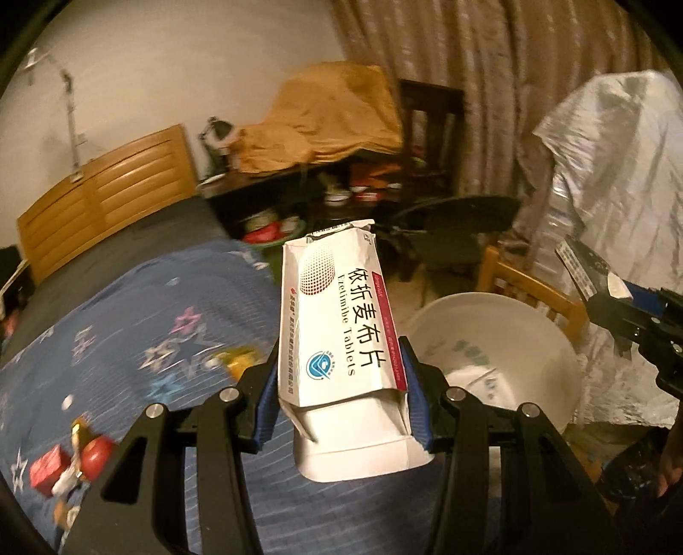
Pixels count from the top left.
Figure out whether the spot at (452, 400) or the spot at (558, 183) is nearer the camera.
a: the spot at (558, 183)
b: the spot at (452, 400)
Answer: b
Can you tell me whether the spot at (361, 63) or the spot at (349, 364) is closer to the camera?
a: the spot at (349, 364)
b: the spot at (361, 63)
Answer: a
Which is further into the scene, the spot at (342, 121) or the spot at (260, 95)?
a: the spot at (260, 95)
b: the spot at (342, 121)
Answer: a
